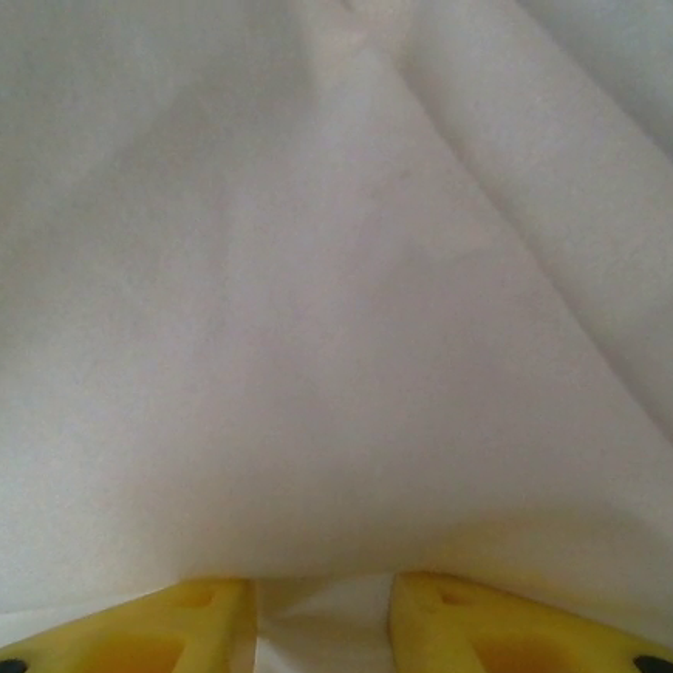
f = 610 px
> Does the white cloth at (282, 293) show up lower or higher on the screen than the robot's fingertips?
Higher.
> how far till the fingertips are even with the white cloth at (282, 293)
About 1.7 cm.
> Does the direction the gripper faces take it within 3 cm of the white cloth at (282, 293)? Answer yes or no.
No
